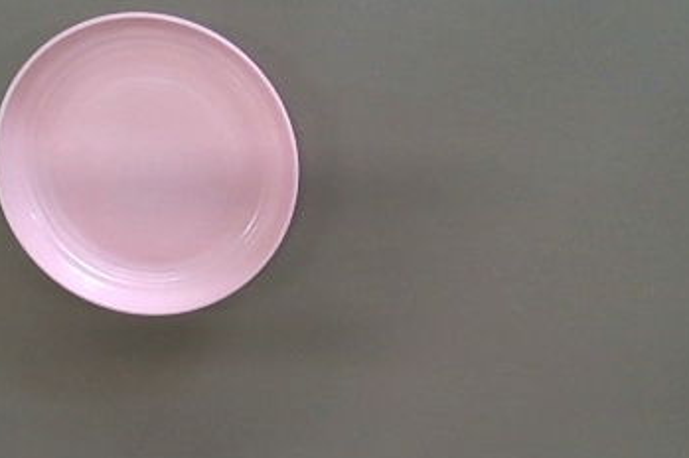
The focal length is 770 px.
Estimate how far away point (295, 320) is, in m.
0.57
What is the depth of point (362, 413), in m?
0.60
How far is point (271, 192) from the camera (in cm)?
51.3
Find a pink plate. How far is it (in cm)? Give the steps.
Location: (149, 164)
Opposite edges: (146, 14), (146, 312)
Apparent size = 312 − 14 = 298 px
Real size ≈ 19.6 cm
Depth = focal length × real size / apparent size = 770 × 19.6 / 298 = 50.6 cm
